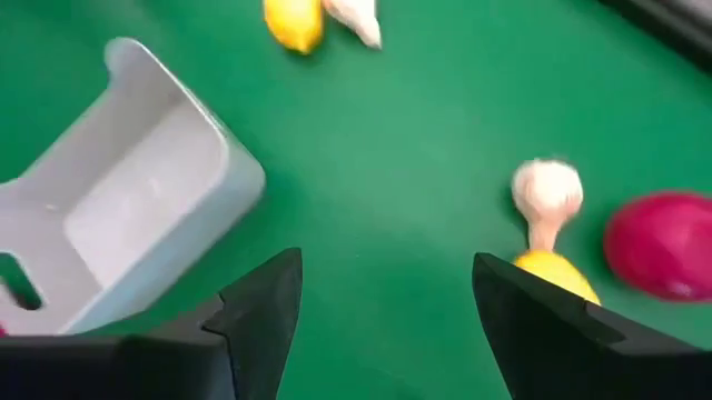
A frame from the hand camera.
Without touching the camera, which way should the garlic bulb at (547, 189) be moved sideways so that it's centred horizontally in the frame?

left

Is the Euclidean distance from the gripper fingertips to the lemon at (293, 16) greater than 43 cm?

no

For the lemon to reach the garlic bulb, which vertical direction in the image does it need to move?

down

